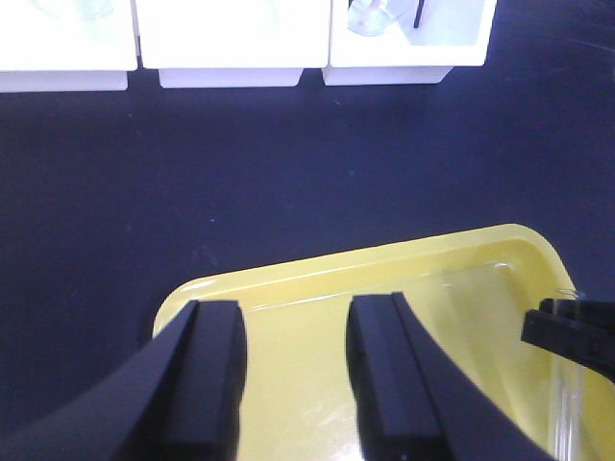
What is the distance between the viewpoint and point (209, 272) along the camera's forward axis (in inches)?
14.53

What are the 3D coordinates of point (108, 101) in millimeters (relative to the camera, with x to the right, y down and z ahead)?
(-168, -98, 421)

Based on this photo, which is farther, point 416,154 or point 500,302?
point 416,154

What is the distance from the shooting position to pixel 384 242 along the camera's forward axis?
409 millimetres

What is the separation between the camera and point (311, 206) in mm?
412

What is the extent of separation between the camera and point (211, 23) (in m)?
0.466

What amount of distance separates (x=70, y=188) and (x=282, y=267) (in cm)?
18.3

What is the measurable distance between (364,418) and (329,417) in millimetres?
276

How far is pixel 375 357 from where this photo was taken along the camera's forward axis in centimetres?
8.9

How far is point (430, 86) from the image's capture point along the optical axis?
0.505 meters

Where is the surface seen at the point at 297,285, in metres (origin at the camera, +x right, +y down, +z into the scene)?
(0.001, 0.057, 0.355)

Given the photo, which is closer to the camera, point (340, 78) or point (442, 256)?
point (442, 256)

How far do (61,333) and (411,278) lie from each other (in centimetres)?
27.1

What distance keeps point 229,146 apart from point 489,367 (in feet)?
0.940

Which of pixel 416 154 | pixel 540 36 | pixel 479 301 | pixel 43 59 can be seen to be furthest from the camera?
pixel 540 36

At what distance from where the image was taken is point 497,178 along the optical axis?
46.8 centimetres

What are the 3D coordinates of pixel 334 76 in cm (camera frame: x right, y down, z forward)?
(3.8, -13.2, 46.2)

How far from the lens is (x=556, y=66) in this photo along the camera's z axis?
0.561 meters

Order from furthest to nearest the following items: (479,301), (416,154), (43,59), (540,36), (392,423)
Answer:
(540,36)
(416,154)
(479,301)
(43,59)
(392,423)

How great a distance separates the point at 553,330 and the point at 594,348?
1.07 inches

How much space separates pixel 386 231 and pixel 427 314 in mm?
77

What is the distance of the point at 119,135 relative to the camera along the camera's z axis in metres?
0.409

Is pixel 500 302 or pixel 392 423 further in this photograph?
pixel 500 302
